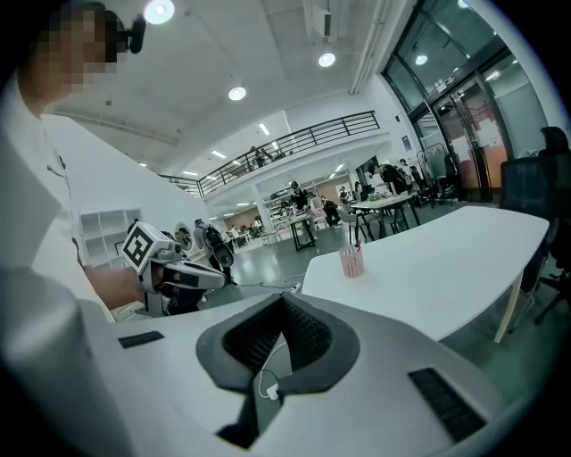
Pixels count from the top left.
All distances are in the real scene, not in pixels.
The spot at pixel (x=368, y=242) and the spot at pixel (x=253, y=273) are 245 centimeters apart.
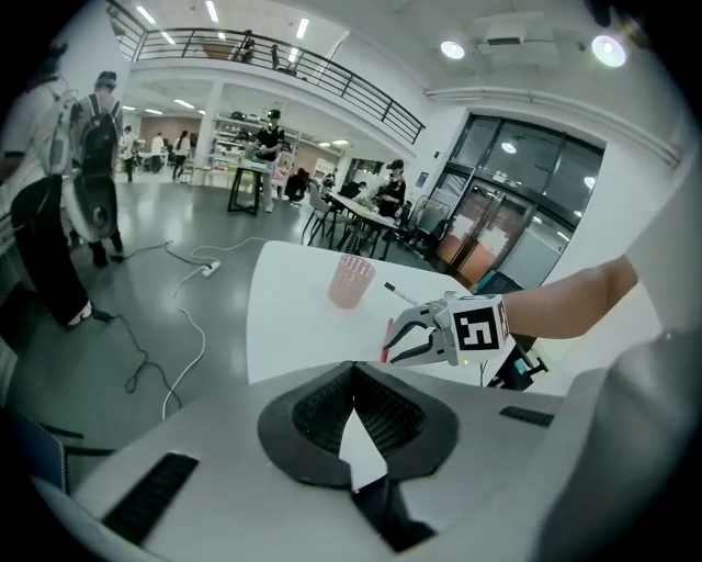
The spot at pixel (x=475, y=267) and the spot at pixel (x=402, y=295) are 379 centimeters apart.
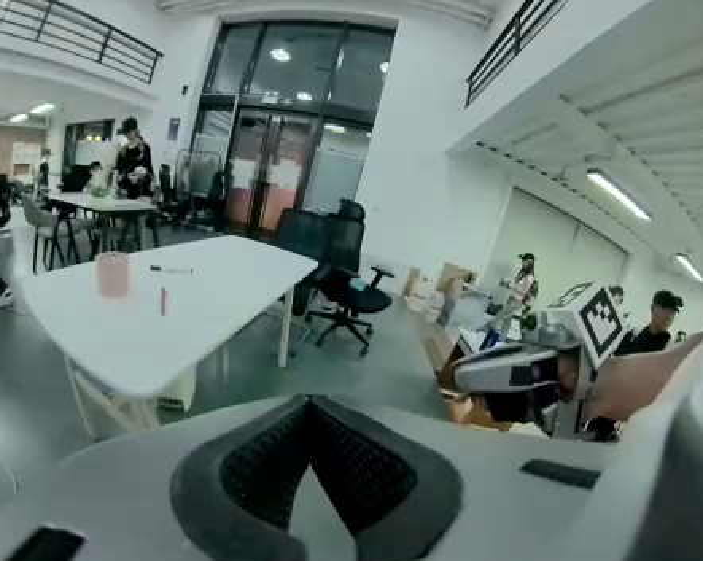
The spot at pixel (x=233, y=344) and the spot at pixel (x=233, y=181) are 373 centimeters apart.
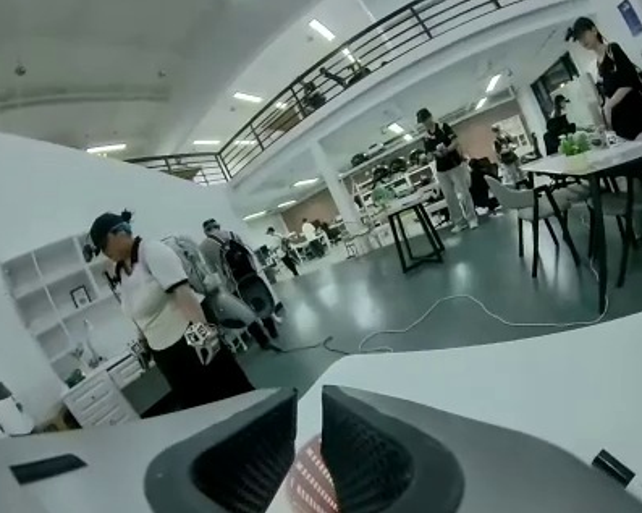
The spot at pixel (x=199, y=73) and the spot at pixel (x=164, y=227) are 426 centimeters apart.
